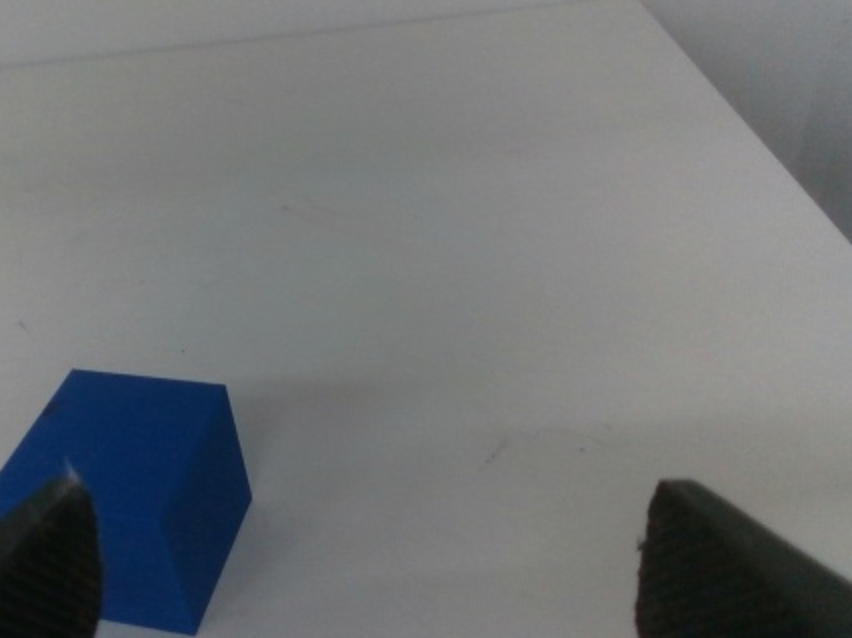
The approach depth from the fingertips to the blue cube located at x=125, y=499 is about 9.3 centimeters.
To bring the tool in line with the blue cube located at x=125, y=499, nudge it left.
